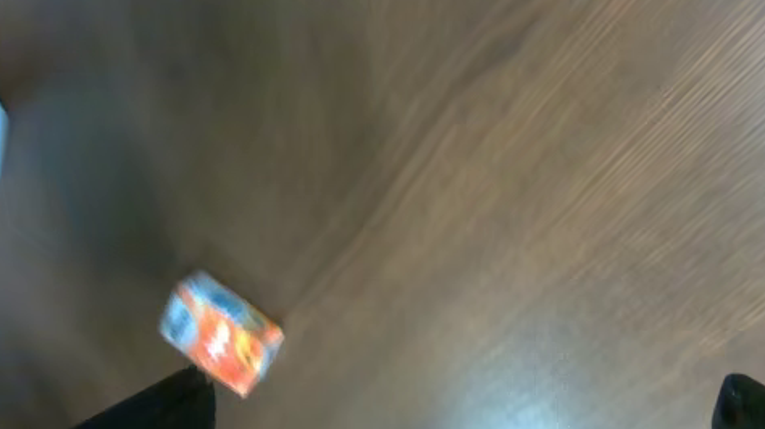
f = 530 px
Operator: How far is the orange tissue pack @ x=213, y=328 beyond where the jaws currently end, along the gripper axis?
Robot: 23.1 cm
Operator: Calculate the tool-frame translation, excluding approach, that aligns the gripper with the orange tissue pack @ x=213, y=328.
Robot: 18.0 cm left, 16.4 cm down
